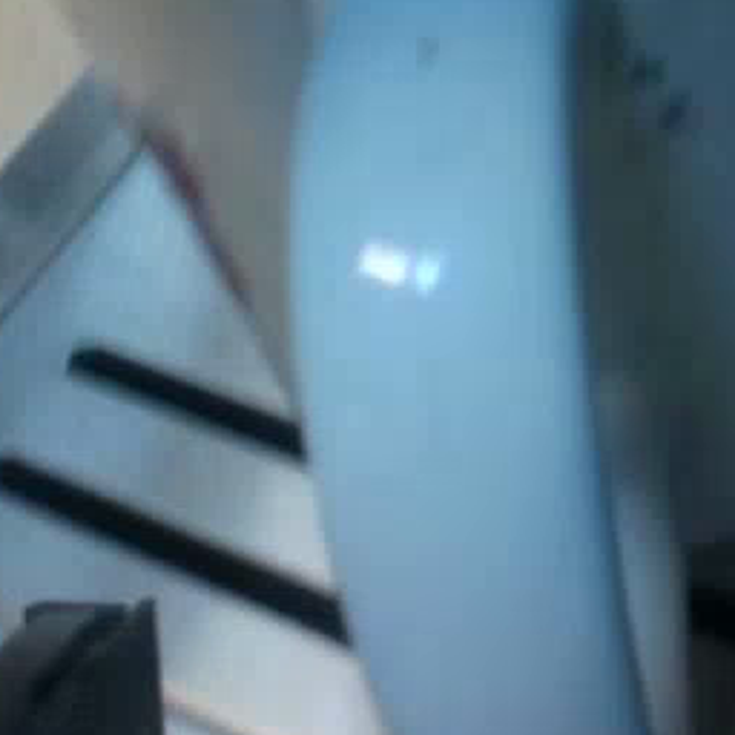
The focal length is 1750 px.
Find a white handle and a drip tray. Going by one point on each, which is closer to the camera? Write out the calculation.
White handle: at (501, 581), depth ≈ 9.4 cm
Drip tray: at (55, 423), depth ≈ 19.4 cm
Comparison: 9.4 < 19.4
Answer: white handle
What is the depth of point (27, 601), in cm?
18.1
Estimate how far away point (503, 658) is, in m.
0.10
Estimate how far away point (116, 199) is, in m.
0.21
